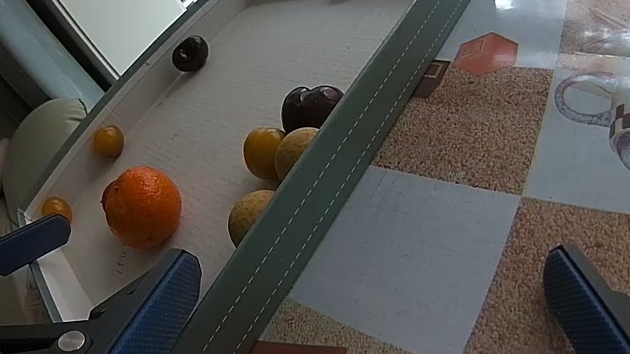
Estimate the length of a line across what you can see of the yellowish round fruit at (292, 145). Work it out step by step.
True size ≈ 2.0 cm
Opposite edges: (275, 169), (306, 127)
Size in the image = √((306 − 275)² + (169 − 127)²) = 52 px
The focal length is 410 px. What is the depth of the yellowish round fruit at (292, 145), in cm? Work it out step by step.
Depth = focal length × true size ÷ size in the image = 410 × 2.0 ÷ 52 = 15.8 cm
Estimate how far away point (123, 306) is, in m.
0.075
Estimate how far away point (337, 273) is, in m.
0.137
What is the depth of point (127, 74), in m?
0.261
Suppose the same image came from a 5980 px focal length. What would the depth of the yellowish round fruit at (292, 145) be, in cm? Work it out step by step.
Depth = focal length × true size ÷ size in the image = 5980 × 2.0 ÷ 52 = 230.0 cm
